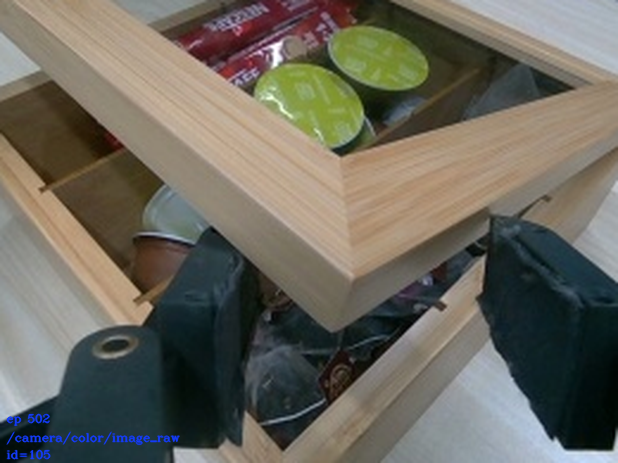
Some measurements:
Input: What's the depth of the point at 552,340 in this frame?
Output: About 74 mm.
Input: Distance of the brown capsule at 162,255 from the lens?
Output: Its depth is about 205 mm.
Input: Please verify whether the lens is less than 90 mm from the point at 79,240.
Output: no
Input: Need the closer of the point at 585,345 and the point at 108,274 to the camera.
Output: The point at 585,345 is in front.
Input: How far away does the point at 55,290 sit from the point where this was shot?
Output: The depth is 262 mm.
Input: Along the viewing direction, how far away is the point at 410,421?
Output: Roughly 204 mm.
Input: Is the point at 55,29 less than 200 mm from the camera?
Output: yes
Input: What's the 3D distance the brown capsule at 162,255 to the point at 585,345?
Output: I get 165 mm.
